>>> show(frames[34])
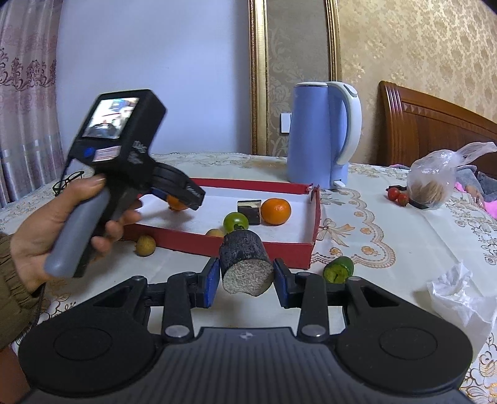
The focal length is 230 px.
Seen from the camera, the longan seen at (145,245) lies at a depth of 27.3 centimetres.
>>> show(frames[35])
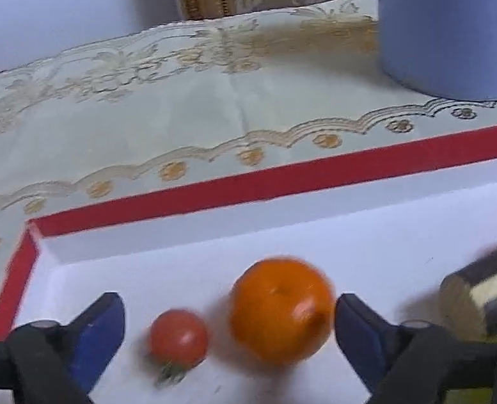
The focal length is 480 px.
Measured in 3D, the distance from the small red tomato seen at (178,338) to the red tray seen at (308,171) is 10.7 centimetres.
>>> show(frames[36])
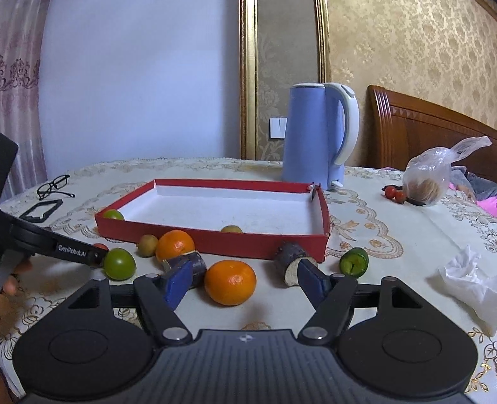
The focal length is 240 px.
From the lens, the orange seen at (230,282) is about 18.6 centimetres away.
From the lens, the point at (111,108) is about 101.1 centimetres away.
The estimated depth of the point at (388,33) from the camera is 88.4 centimetres.
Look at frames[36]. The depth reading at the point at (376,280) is 21.4 centimetres.
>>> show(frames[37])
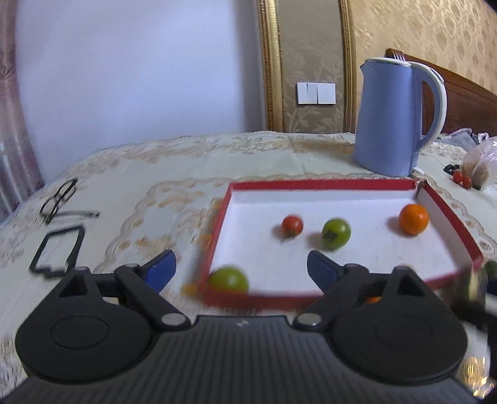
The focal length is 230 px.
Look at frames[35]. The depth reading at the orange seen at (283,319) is 17.2 centimetres.
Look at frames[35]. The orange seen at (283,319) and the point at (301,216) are 8.6 centimetres apart.
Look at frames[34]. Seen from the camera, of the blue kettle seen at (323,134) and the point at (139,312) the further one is the blue kettle seen at (323,134).
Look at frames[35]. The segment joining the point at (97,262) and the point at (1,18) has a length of 72.3 centimetres.
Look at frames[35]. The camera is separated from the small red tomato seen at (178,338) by 18.4 centimetres.
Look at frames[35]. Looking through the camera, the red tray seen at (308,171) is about 24.0 centimetres away.
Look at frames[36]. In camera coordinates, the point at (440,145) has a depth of 99.5 centimetres.
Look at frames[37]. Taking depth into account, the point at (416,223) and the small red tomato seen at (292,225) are 16.3 centimetres apart.
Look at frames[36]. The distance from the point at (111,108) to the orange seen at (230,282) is 120.5 centimetres.
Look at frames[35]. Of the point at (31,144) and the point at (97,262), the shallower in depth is the point at (97,262).
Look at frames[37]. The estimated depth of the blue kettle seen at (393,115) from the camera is 34.1 centimetres.
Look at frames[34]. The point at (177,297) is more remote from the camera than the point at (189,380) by 3.6 centimetres.
